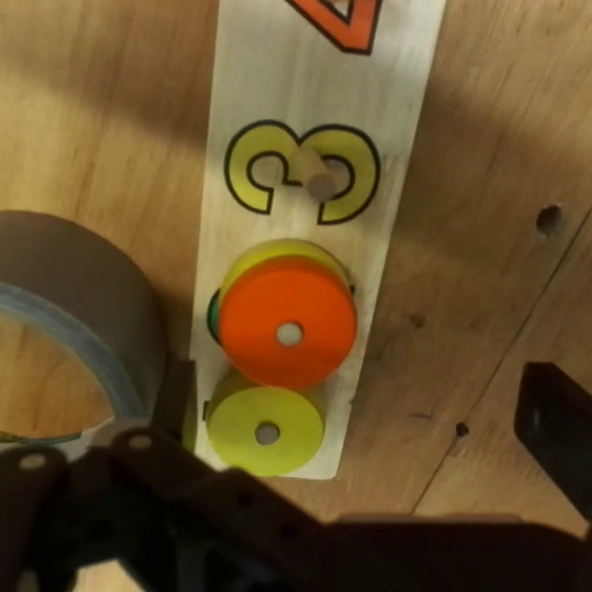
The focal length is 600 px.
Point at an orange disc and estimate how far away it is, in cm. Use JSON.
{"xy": [289, 313], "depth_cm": 15.6}
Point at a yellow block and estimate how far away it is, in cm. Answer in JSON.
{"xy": [260, 413], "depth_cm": 18.1}
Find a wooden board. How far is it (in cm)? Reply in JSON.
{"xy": [318, 76], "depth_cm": 16.1}
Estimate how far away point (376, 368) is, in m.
0.200
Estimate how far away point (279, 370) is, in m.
0.164
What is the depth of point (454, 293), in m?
0.188
